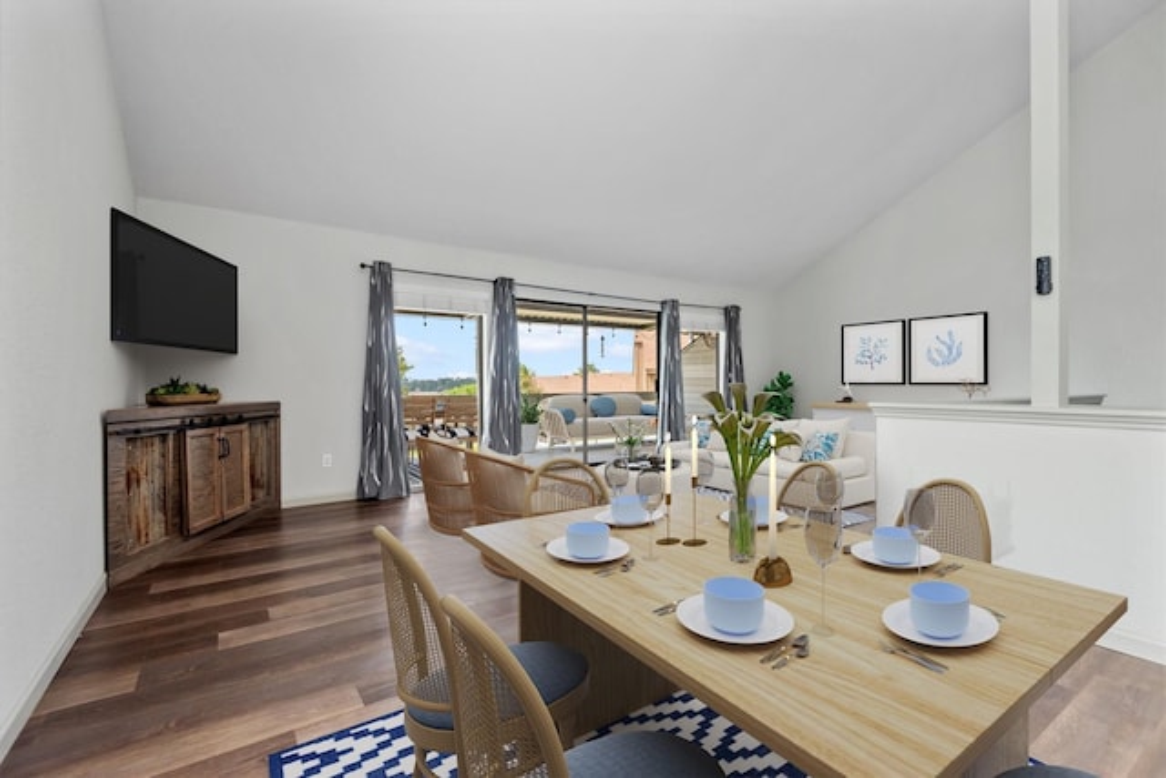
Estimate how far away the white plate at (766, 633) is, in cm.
104.2
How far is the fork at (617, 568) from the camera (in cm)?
138.5
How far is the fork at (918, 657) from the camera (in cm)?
93.2
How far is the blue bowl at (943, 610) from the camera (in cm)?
97.2
